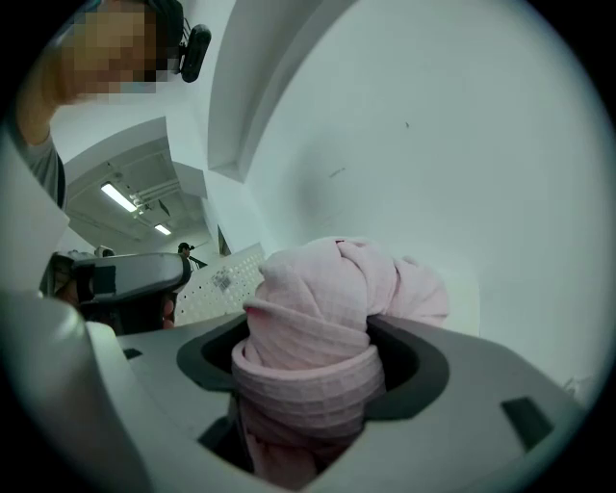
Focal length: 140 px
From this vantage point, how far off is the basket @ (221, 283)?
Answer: 251 millimetres.
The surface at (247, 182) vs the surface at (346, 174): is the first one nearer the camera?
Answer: No.
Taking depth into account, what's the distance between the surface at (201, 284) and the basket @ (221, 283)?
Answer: 43 millimetres.
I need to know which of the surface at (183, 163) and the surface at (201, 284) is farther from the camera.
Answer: The surface at (183, 163).
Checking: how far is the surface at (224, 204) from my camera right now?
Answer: 701 millimetres.
